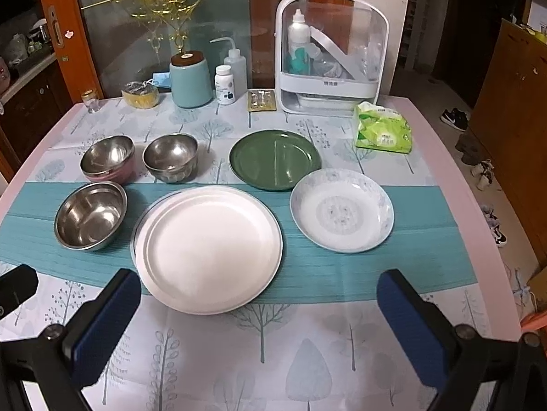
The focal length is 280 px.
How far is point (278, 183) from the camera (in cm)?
52.0
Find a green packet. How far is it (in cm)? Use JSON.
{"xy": [384, 128], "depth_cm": 56.0}
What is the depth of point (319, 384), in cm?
28.5
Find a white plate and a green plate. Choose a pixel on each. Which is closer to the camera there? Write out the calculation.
White plate: pixel (341, 209), depth: about 47.1 cm
Green plate: pixel (270, 159), depth: about 56.5 cm
Compare the depths: 47.1 < 56.5
Closer to the camera: white plate
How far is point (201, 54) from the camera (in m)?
0.659
